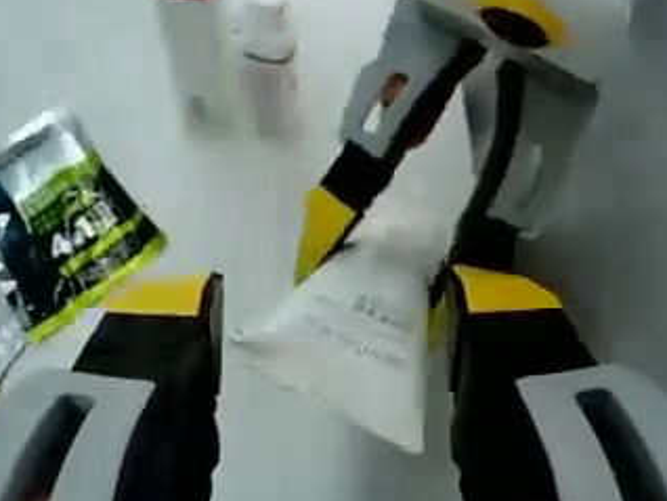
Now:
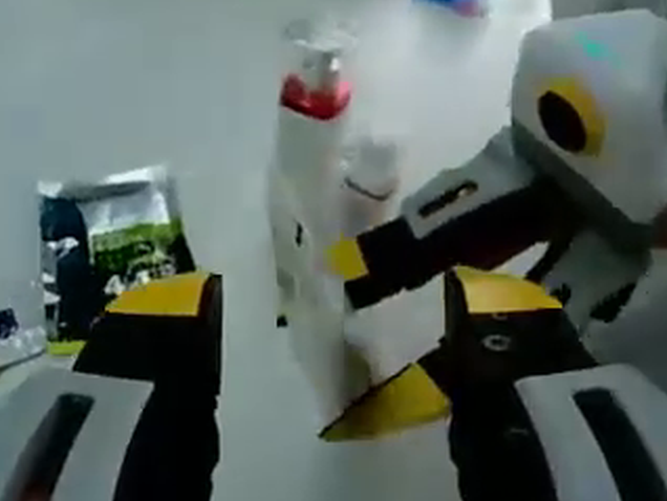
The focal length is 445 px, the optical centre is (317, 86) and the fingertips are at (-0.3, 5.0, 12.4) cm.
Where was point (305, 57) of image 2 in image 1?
out of view
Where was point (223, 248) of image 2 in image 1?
[144, 163]
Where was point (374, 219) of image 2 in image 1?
[282, 87]
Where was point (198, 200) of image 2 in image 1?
[105, 123]
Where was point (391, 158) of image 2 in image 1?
[282, 17]
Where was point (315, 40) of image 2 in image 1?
out of view
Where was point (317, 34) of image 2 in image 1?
out of view
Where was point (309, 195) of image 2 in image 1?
[210, 78]
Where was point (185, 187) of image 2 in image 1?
[89, 116]
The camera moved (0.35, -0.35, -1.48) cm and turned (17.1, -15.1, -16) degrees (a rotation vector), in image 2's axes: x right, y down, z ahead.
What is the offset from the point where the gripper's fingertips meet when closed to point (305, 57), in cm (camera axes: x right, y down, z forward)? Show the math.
Match in image 1: out of view, so can't triangulate
Depth ≈ 25.3 cm
Right of the camera = (x - centre x) · depth / focal length = (305 - 317) · 25.3 / 445 = -0.7 cm
Down from the camera = (y - centre y) · depth / focal length = (57 - 86) · 25.3 / 445 = -1.6 cm
From the fingertips = (right, down, depth) - fingertips = (-0.7, -1.6, 25.3) - (-0.3, 5.0, 12.4) = (-0.4, -6.6, 12.9) cm
Is that point where the fingertips would close? no
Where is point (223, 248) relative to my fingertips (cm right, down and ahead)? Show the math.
Match in image 1: (144, 163)
Lens distortion: too large to triangulate
Depth ≈ 30.8 cm
Right of the camera ≈ -7.0 cm
Down from the camera ≈ 12.0 cm
From the fingertips = (right, down, depth) - fingertips = (-7.0, 12.0, 30.8) - (-0.3, 5.0, 12.4) = (-6.7, 7.0, 18.4) cm
Is that point where the fingertips would close? no
